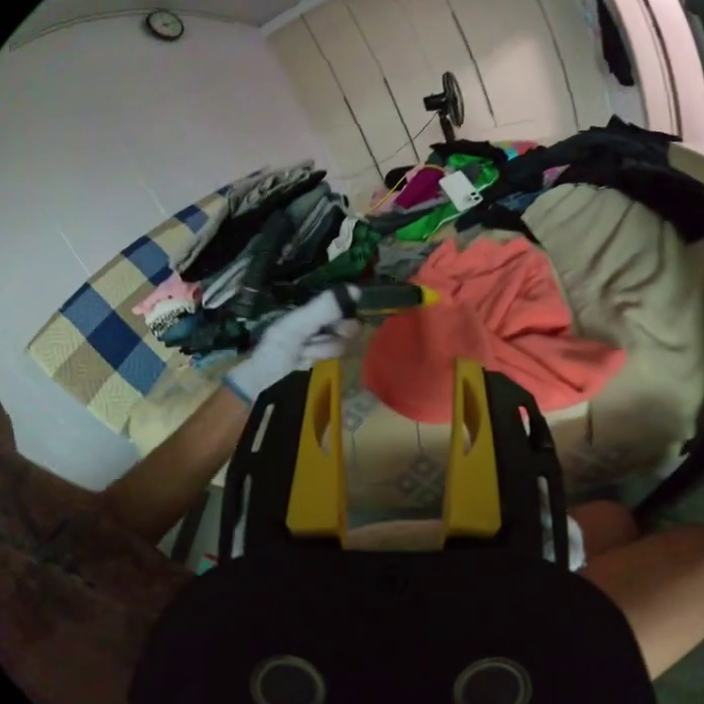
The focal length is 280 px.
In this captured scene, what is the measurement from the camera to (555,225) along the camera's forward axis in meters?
0.46

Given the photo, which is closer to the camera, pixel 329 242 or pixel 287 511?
pixel 287 511

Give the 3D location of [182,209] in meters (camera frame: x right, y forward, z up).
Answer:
(-0.967, 1.338, 0.775)

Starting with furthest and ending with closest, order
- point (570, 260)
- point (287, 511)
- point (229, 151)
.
1. point (229, 151)
2. point (570, 260)
3. point (287, 511)

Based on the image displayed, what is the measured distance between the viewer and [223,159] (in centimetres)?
159.4

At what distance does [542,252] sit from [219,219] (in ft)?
2.00

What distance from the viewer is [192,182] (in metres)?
1.41

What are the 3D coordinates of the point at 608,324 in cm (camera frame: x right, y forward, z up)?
(37.0, 30.3, 4.4)

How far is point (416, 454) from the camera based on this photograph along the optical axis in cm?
37.0

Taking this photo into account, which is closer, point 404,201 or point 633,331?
point 633,331

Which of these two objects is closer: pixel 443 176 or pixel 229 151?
pixel 443 176

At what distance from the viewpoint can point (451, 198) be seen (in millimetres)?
782

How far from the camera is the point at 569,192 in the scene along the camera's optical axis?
0.44 meters

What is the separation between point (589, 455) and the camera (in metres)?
0.24

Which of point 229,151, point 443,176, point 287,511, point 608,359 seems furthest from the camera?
point 229,151

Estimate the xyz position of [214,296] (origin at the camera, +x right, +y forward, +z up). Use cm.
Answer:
(-29.9, 57.8, 11.9)

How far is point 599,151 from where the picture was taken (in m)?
0.44

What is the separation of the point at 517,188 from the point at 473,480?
2.857ft

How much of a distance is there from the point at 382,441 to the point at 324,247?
40.7 centimetres

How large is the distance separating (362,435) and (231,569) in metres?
0.39

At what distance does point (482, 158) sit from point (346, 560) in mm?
1156

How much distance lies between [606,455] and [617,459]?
0.054ft

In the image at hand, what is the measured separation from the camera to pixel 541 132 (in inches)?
76.75
